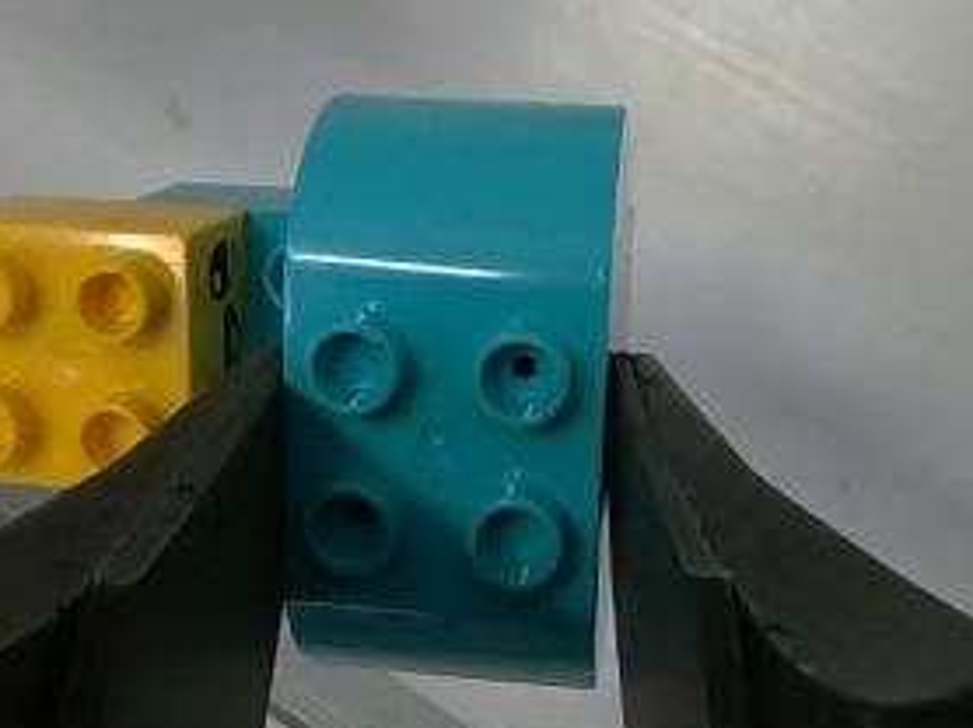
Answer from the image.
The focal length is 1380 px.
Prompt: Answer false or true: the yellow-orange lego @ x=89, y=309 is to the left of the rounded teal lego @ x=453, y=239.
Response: true

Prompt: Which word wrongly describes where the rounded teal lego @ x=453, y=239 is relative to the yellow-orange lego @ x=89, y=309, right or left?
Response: left

